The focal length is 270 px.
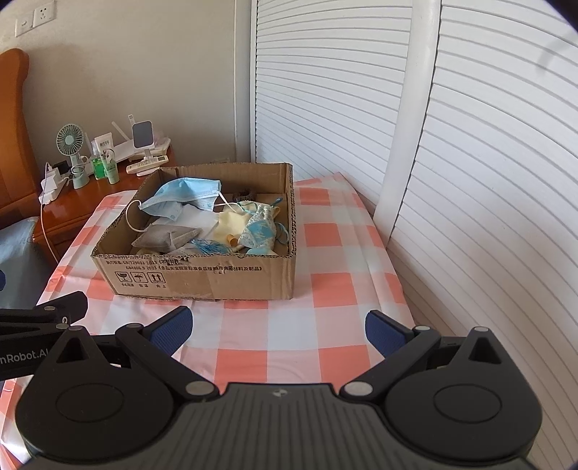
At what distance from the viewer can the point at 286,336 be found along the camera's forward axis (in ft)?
0.961

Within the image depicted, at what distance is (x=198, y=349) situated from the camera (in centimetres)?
27.6

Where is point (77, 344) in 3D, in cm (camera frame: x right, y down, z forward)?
(-7.5, 3.6, 7.3)

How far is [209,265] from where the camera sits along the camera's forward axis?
279 mm

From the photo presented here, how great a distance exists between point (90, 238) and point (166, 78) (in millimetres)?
701

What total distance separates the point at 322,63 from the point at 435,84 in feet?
1.112

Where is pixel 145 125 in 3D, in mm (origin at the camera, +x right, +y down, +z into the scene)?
(-402, -359, 664)

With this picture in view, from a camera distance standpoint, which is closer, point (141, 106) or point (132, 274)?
point (132, 274)

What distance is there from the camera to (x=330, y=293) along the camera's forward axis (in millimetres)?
337

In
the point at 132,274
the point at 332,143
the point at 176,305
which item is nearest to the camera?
the point at 132,274

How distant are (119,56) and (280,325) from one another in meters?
0.992

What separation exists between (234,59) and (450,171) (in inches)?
35.40

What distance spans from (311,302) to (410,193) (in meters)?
0.230

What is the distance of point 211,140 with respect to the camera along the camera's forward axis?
1016 millimetres

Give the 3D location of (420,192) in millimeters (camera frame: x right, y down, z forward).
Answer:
(208, -82, 362)

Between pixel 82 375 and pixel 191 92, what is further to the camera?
pixel 191 92

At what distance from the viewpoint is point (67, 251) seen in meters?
0.385

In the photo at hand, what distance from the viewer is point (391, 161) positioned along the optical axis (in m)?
0.393

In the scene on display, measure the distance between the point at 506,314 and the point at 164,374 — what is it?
389mm

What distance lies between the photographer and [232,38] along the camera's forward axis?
0.767 meters

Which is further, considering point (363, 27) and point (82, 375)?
point (363, 27)

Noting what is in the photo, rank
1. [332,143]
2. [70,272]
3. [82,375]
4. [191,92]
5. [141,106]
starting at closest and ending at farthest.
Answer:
[82,375], [70,272], [332,143], [141,106], [191,92]

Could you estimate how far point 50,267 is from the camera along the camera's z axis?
572mm
